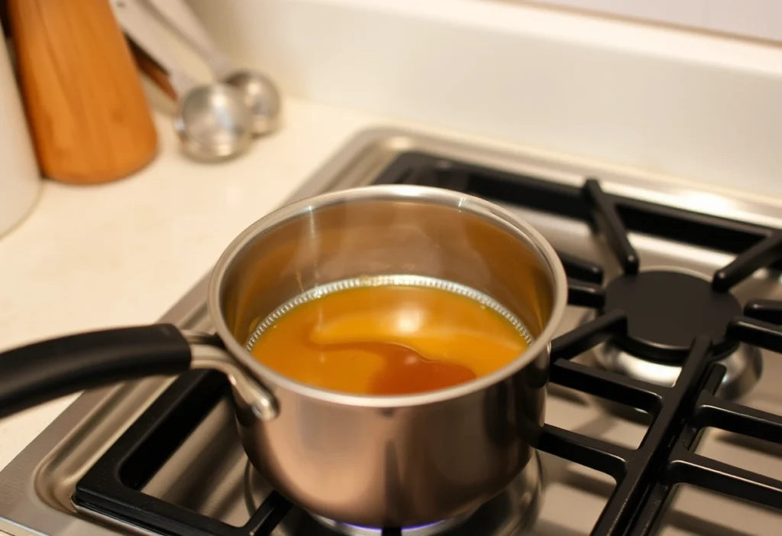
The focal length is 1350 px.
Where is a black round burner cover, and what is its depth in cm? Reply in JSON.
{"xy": [670, 314], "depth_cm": 71.7}
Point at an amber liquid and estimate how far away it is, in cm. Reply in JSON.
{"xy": [388, 339], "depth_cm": 65.9}
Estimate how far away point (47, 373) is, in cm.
53.5
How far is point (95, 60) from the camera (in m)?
0.817
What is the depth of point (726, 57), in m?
0.791
